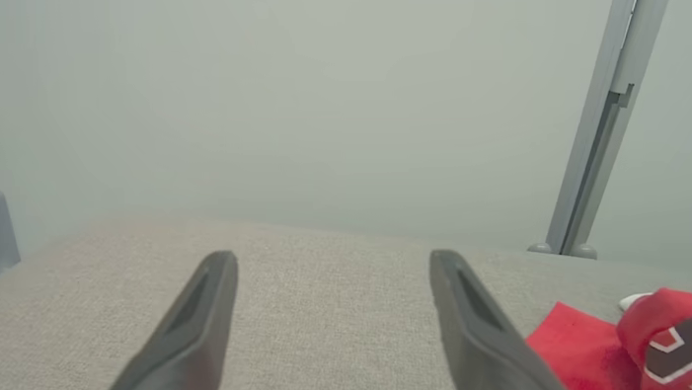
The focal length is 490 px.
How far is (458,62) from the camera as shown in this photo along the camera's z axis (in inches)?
27.78

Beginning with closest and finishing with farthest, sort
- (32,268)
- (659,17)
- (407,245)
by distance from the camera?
(32,268) < (407,245) < (659,17)

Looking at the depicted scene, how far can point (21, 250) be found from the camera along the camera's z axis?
0.88 meters

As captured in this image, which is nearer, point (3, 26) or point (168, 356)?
point (168, 356)

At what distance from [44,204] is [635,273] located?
2.904 feet

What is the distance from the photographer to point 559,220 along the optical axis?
2.605 feet

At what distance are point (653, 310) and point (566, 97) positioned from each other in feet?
1.77

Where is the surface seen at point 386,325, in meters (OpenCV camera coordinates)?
(0.028, 0.091, 0.339)

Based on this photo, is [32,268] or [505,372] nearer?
[505,372]

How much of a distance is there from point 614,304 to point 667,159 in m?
0.48

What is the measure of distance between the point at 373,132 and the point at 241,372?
0.52m

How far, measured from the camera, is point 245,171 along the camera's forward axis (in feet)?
2.60

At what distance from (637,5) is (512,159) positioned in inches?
10.60

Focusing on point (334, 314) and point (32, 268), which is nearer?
point (334, 314)

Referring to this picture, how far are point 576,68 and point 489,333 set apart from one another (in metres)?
0.72

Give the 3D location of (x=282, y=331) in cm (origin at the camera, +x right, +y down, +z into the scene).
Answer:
(-4.2, 9.3, 32.8)

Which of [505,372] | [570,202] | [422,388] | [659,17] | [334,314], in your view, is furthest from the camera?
[570,202]

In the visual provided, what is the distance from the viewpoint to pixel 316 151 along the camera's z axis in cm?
76.9

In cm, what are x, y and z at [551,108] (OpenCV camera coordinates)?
(30.4, -12.7, 72.4)

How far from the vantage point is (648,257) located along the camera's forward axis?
2.659 ft

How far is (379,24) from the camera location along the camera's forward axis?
0.69 metres

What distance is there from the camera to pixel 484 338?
7.9cm

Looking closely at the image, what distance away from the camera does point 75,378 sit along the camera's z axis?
0.28 metres
